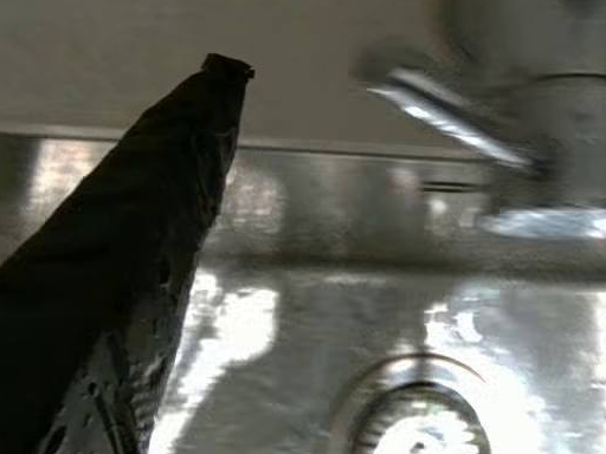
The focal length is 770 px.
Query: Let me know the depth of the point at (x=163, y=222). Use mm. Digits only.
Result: 100
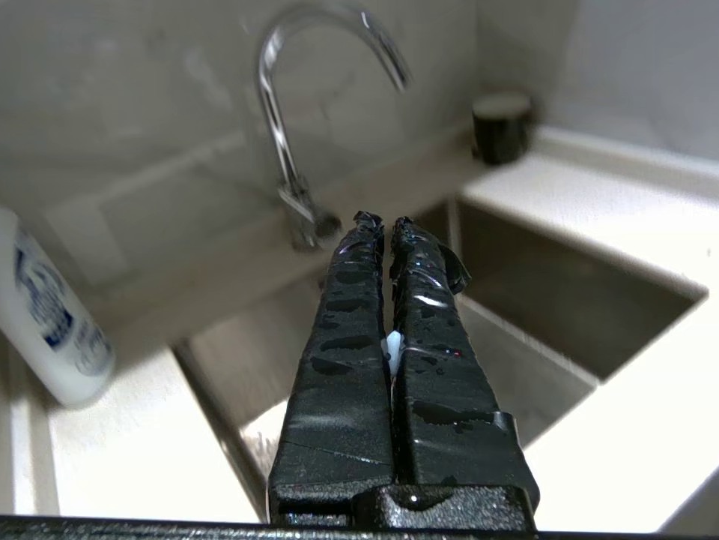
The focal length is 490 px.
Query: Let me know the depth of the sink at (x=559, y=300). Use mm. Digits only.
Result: 712
